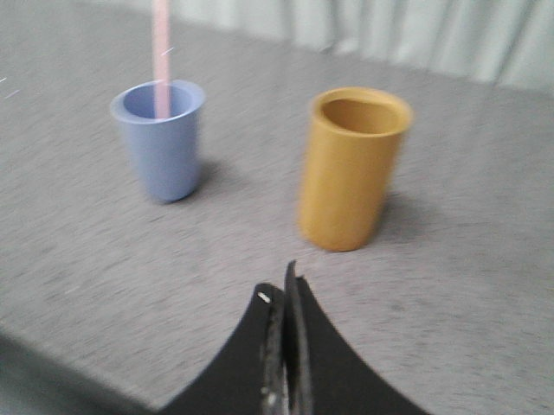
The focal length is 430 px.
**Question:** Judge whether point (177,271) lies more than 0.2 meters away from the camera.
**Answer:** yes

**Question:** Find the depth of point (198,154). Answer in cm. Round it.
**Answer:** 45 centimeters

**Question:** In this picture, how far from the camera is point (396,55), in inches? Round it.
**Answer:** 29 inches

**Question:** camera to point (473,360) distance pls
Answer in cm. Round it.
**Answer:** 33 centimeters

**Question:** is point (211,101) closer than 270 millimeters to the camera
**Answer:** no

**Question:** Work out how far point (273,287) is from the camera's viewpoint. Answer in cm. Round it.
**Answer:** 11 centimeters

